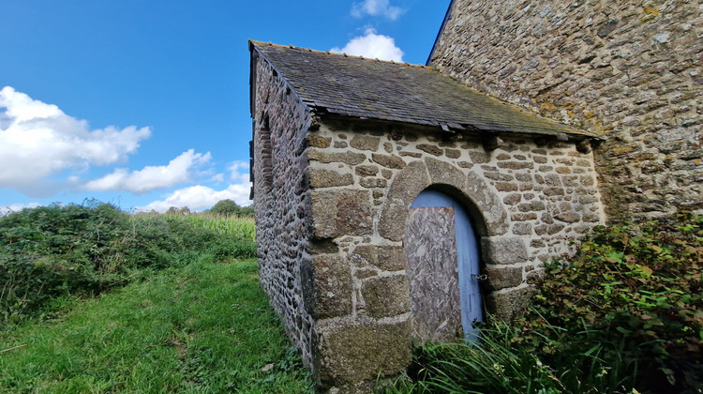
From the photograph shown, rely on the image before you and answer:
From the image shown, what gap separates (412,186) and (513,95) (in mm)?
4074

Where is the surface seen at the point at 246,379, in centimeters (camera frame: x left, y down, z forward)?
(110, 190, 330)

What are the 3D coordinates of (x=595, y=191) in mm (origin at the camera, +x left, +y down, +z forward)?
(-3783, -80, 4922)

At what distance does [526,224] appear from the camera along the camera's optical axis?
13.9 ft

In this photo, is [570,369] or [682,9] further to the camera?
[682,9]

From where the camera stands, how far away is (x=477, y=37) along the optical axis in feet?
23.6

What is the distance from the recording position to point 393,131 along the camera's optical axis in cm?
362

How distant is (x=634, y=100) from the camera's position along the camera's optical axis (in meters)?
4.66

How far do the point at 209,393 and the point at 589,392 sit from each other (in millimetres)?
3342

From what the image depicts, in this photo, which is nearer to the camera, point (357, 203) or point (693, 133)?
point (357, 203)

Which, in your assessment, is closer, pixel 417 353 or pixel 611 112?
pixel 417 353

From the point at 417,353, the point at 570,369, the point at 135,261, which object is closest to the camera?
the point at 570,369

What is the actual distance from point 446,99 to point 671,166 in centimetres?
317

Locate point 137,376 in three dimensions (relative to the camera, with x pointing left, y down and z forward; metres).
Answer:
(2.18, 1.82, 3.23)

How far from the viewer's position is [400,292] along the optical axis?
3.37 metres

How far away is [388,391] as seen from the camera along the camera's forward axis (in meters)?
2.96

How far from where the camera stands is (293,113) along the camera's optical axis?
156 inches

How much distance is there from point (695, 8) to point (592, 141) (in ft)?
6.47

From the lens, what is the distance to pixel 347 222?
326 centimetres

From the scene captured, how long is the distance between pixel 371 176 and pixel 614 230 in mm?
3756

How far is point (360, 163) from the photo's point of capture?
3.42 m

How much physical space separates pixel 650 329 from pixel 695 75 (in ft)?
12.0

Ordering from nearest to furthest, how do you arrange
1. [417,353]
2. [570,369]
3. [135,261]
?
[570,369] < [417,353] < [135,261]
